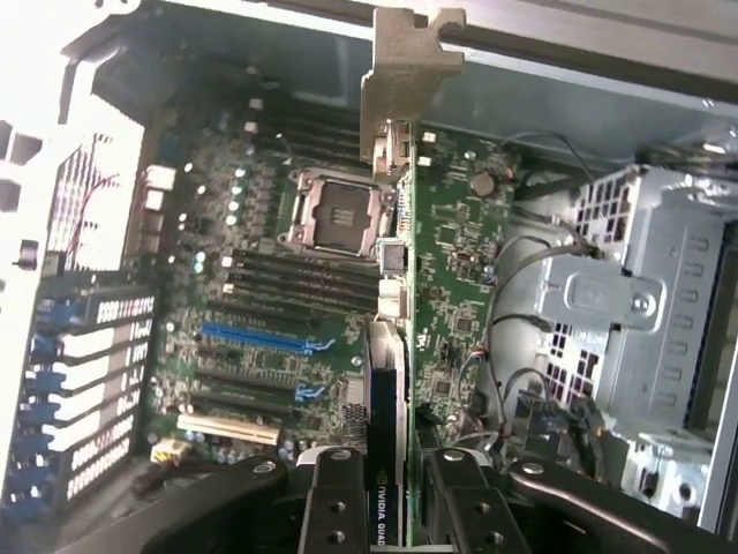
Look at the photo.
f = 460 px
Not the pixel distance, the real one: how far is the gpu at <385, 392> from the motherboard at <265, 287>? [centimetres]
Roughly 28.2 centimeters
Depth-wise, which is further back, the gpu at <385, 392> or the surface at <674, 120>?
The surface at <674, 120>
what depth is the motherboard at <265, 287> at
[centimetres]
Roughly 39.2 centimeters
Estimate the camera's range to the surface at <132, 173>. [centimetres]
Roughly 34.7 centimeters
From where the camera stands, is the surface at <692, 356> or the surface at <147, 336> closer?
The surface at <692, 356>
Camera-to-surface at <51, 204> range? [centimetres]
Roughly 24.4 centimeters
